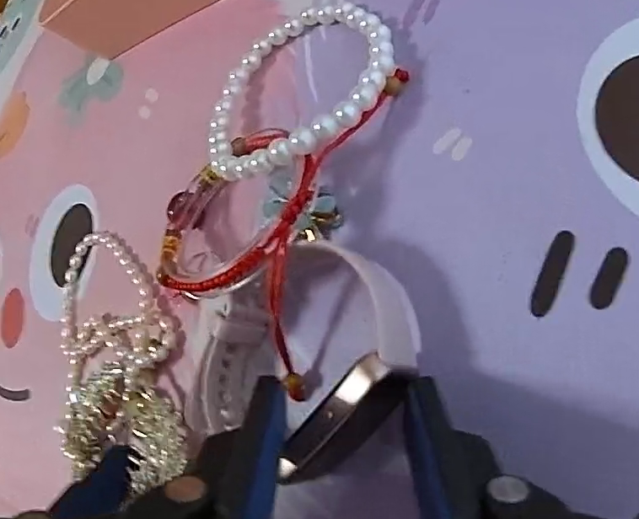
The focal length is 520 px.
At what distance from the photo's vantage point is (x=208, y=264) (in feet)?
0.592

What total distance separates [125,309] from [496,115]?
158 mm

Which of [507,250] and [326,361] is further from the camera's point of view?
[326,361]

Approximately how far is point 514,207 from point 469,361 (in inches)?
1.66

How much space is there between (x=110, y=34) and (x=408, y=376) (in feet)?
0.733

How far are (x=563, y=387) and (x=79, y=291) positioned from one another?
20.4 centimetres

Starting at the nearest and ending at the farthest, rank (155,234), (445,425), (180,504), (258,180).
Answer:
(180,504) < (445,425) < (258,180) < (155,234)

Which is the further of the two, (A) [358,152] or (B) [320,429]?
(A) [358,152]

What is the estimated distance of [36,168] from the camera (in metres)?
0.276

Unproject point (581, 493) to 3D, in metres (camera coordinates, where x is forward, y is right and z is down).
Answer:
(0.104, 0.063, 0.057)

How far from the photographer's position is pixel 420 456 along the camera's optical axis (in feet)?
0.308

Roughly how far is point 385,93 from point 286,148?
0.037 meters

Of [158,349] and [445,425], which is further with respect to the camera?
[158,349]

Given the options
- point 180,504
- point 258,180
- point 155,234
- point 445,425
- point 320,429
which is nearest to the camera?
point 180,504

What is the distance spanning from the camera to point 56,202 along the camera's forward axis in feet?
0.827

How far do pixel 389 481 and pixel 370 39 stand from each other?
135mm

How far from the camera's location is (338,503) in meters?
0.136

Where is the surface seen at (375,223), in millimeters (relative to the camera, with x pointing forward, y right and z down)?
(149, 16, -10)

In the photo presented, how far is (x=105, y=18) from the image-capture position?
0.220 m

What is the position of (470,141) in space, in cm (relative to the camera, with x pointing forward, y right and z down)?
(13.8, 4.2, -3.3)

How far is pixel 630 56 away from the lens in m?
0.117

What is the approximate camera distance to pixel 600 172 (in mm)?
118

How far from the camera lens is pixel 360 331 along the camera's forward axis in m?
0.144
